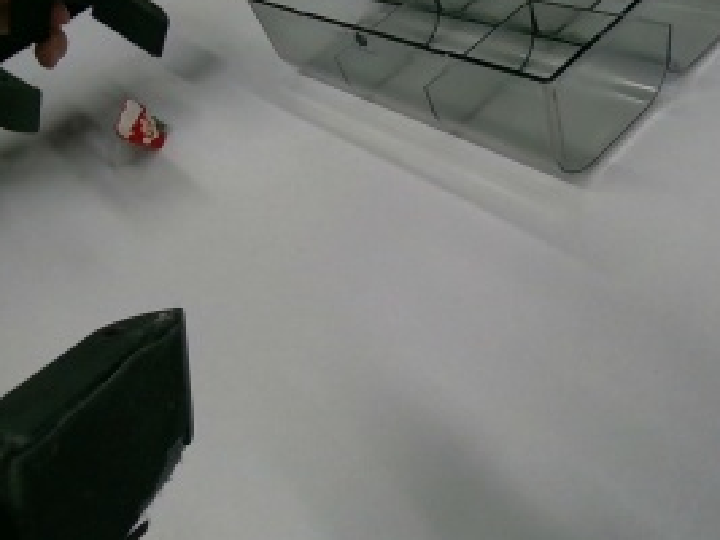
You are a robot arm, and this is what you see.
depth at the point at x=683, y=490 = 5.0 in
depth at the point at x=130, y=247 = 10.9 in
depth at the point at x=540, y=352 = 6.4 in
depth at the point at x=217, y=1 = 17.1 in
depth at the point at x=378, y=346 = 7.4 in
depth at the point at x=691, y=222 = 6.7 in
depth to the point at x=327, y=322 = 7.9 in
distance the point at x=327, y=322 to the point at x=683, y=490 = 4.6 in
